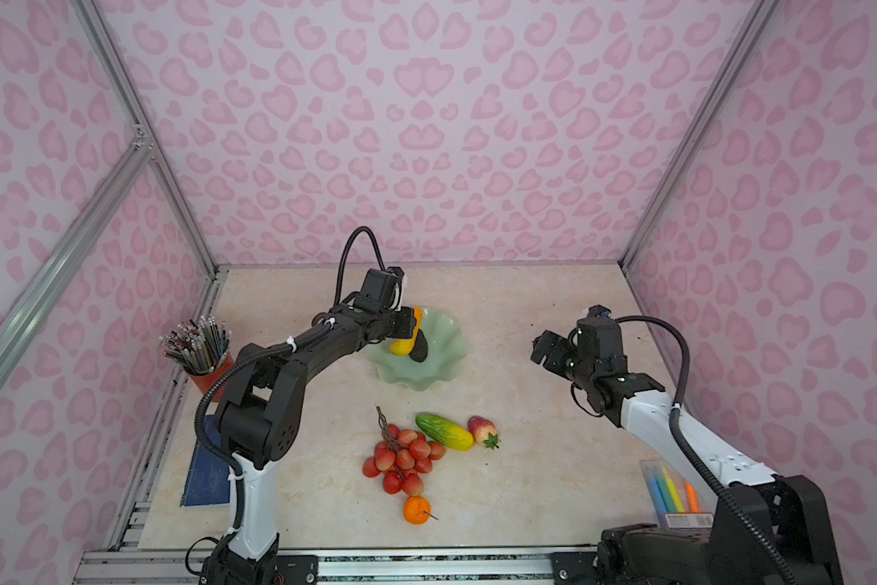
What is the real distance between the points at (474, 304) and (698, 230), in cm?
53.3
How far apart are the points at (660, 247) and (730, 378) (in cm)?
38.3
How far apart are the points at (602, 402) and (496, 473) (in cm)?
32.9
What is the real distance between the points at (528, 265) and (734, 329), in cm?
50.6
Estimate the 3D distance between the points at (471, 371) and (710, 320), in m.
0.538
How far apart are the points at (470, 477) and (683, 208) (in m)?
0.806
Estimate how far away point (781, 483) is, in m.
0.441
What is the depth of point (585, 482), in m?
0.857
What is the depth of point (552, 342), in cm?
81.5
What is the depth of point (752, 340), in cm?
85.6
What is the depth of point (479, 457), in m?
0.887
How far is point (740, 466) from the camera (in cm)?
46.3
